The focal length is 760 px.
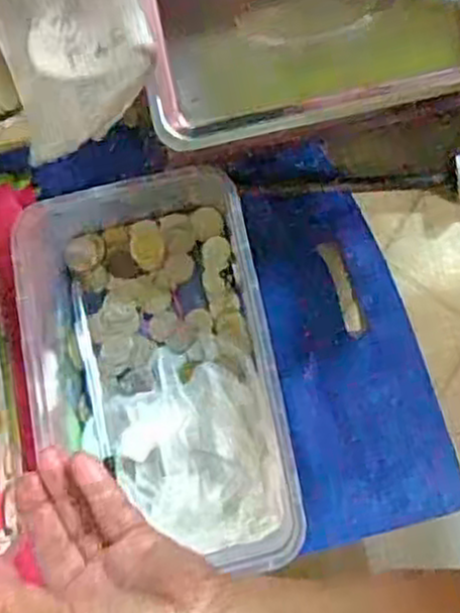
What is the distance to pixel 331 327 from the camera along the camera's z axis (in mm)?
593

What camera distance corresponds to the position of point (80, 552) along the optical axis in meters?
0.416

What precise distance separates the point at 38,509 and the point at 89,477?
29mm

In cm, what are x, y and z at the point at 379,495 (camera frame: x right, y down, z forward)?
(10.7, 13.0, 57.2)

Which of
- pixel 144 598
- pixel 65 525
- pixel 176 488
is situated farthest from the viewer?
pixel 176 488

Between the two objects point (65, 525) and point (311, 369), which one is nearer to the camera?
point (65, 525)

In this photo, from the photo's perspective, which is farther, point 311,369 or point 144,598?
point 311,369

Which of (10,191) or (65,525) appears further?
(10,191)

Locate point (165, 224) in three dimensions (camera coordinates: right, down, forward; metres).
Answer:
(-0.048, -0.063, 0.582)

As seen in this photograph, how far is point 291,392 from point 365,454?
0.068 metres

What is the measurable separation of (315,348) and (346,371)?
2.9cm

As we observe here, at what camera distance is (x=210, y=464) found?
55.7cm

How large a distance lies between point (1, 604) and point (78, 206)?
254mm

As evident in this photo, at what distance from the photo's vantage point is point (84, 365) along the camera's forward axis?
588mm

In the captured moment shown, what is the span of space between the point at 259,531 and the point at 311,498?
0.171ft

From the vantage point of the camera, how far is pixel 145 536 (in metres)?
0.409

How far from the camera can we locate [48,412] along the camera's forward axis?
55.8 cm

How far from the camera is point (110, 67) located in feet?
1.305

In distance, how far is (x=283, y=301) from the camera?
0.591 m

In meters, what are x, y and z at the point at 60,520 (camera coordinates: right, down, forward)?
(-0.084, 0.104, 0.424)

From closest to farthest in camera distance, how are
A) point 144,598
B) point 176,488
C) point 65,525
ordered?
point 144,598
point 65,525
point 176,488

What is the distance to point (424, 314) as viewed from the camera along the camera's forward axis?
0.583 meters

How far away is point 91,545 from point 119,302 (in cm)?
21.9
